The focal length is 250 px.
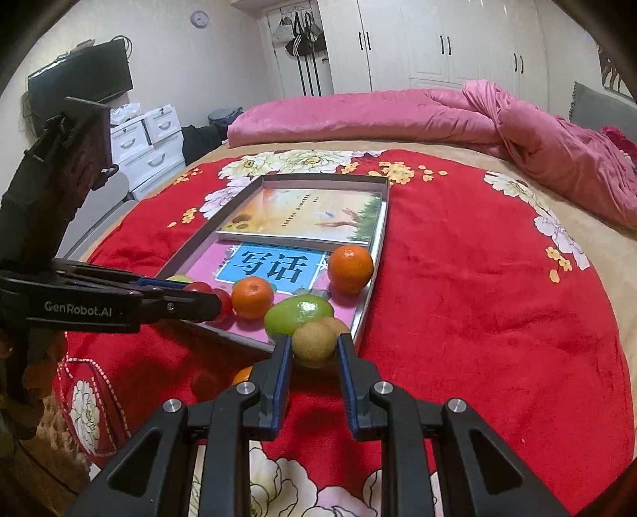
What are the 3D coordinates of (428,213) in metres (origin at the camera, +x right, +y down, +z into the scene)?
(0.150, -0.086, 0.293)

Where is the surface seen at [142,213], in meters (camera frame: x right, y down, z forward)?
(-0.389, -0.146, 0.434)

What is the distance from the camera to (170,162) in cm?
126.0

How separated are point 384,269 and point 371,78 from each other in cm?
261.3

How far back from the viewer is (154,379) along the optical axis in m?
0.18

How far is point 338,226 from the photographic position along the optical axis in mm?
289

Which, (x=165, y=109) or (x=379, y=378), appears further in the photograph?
(x=165, y=109)

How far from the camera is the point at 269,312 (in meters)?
0.18

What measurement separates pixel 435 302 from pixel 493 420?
0.12m

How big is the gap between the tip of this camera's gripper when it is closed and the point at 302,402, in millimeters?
63

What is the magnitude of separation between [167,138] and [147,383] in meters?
1.62

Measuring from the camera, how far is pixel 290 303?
17.7 centimetres

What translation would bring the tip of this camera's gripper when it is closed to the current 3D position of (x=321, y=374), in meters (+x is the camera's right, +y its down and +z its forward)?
(0.003, 0.036, 0.045)

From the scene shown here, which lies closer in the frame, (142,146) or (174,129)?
(142,146)

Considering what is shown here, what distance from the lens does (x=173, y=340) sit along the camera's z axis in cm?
21.0

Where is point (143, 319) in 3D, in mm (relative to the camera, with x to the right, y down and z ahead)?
(-83, 20, 95)

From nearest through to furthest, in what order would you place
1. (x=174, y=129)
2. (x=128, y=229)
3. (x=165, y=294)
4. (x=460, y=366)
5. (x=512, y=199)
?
(x=165, y=294) → (x=460, y=366) → (x=512, y=199) → (x=128, y=229) → (x=174, y=129)

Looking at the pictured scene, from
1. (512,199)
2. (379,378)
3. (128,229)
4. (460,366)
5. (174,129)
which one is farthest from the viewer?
(174,129)

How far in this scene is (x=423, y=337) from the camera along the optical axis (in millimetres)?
179

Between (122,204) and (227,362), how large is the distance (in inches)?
53.36

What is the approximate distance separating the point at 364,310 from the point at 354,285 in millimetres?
39

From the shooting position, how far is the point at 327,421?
14.6 cm

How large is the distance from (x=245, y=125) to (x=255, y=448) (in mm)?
914

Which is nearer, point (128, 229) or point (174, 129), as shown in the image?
point (128, 229)

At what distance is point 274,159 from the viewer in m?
0.51

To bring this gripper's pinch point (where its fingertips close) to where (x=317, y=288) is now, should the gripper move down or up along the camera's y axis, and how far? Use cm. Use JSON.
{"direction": "up", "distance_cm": 2.6}

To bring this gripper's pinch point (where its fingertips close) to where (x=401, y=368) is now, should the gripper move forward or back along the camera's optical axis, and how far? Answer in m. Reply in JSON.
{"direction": "forward", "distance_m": 0.034}
